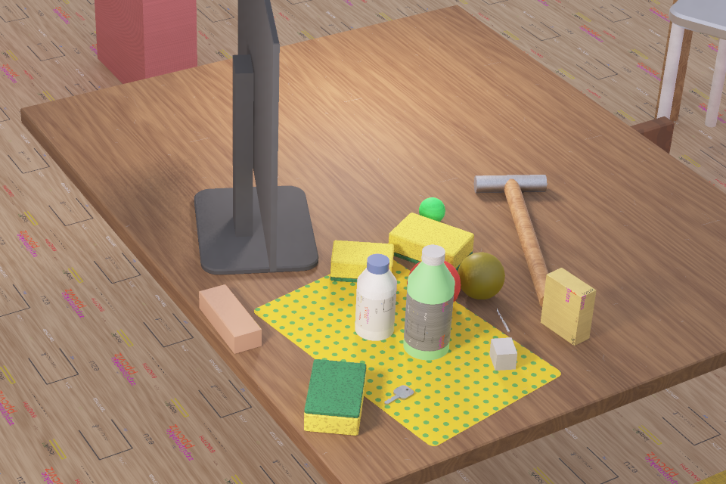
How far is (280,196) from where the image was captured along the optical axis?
252.2cm

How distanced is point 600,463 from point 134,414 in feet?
2.851

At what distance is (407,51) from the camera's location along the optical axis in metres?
2.959

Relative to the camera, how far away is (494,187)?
100.72 inches

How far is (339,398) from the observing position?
6.846ft

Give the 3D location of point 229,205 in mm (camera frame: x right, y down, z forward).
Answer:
(-201, -55, 2495)

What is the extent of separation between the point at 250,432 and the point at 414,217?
0.787 metres

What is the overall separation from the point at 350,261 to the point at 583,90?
200.8 centimetres

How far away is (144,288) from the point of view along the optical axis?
3.425 metres

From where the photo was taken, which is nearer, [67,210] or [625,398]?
[625,398]

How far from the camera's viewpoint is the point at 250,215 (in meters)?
2.407

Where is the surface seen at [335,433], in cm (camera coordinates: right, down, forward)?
(-3.5, 24.1, 208.2)

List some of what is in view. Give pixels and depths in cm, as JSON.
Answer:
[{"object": "block", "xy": [230, 318], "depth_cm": 222.4}, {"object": "box", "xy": [568, 306], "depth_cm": 223.7}]

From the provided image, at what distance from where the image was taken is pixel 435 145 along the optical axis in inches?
105.79

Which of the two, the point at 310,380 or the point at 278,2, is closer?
the point at 310,380

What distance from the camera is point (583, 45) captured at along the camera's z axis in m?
4.427

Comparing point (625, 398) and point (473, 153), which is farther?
point (473, 153)

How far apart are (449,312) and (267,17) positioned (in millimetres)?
460
